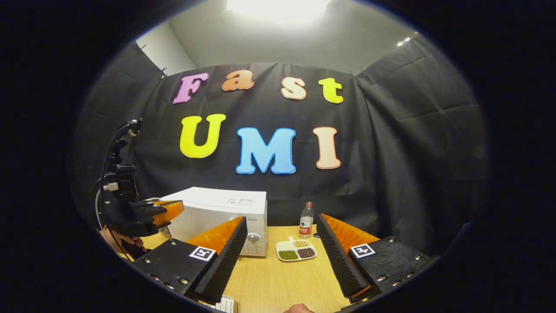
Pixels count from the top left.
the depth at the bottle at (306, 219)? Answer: Roughly 0.557 m.
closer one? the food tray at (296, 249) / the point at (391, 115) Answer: The food tray at (296, 249).
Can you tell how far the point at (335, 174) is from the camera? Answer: Roughly 0.784 m.
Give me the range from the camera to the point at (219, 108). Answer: Roughly 0.785 m.
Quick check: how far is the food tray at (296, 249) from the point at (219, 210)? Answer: Roughly 0.344 m.
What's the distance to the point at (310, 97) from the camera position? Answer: Roughly 0.853 m.
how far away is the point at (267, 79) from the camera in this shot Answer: Roughly 0.849 m.
